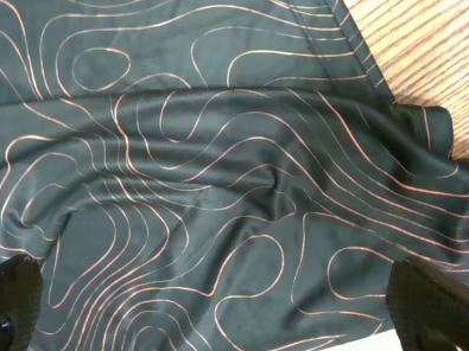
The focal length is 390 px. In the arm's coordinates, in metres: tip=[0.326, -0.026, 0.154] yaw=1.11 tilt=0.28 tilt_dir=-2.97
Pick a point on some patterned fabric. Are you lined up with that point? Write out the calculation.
Patterned fabric: pixel (152, 133)
Going straight down, the gripper lands at: (257, 140)
Error right in the image ≈ -0.071 m
Error up in the image ≈ 0.002 m
Image right, in the arm's axes = (cos(yaw), sin(yaw)) = (cos(1.11), sin(1.11)) = (0.445, 0.896)
Image up, in the arm's axes = (-sin(yaw), cos(yaw)) = (-0.896, 0.445)
Move = error right * image right + error up * image up = -0.071 * (0.445, 0.896) + 0.002 * (-0.896, 0.445) = (-0.033, -0.063) m
New position = tip + move = (0.326, -0.026) + (-0.033, -0.063) = (0.293, -0.089) m
Distance to move = sqrt((-0.033)^2 + (-0.063)^2) = 0.071 m
Lined up (within 0.02 m)? 0.071 >= 0.02, so no
